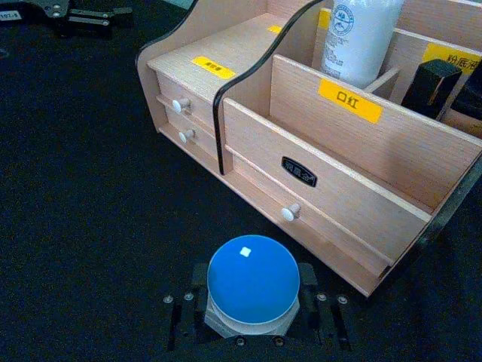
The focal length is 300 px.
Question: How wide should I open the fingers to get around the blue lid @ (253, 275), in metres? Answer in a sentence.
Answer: Side to side, the width of the blue lid @ (253, 275) is about 0.047 metres.

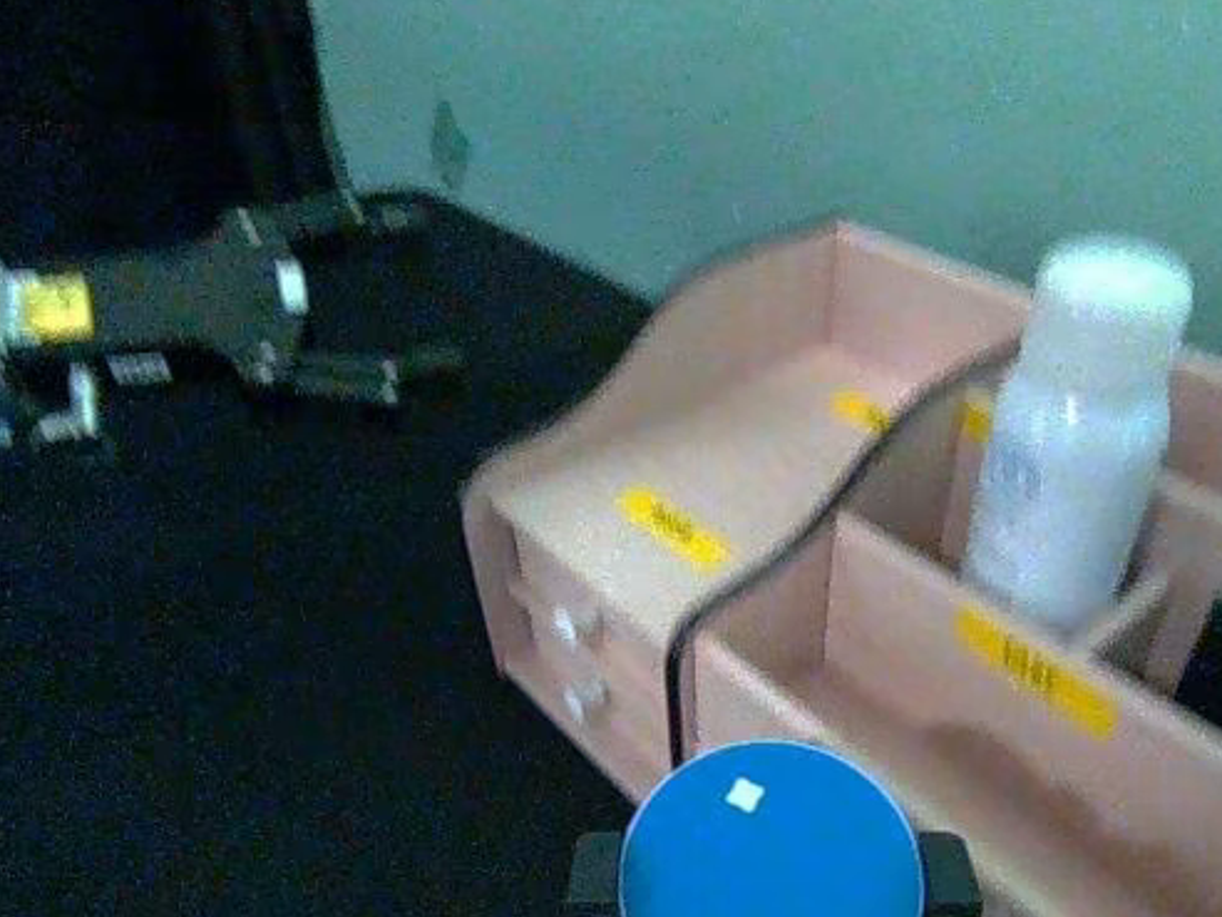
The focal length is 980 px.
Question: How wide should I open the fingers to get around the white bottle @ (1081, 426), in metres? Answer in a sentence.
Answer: Side to side, the width of the white bottle @ (1081, 426) is about 0.042 metres.

